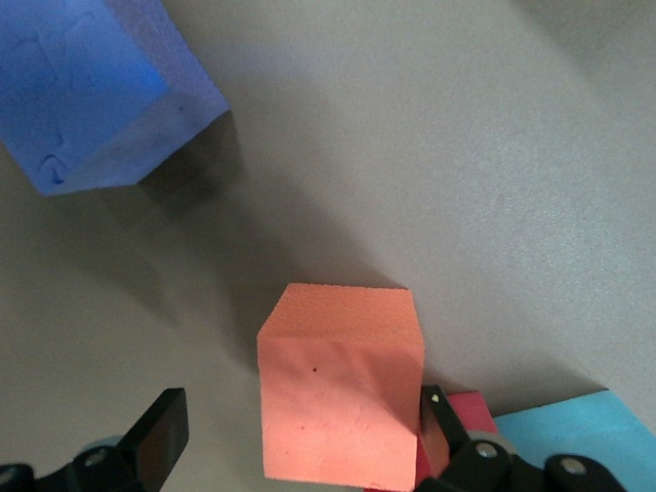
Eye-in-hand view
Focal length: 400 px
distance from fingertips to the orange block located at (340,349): 4.0 cm
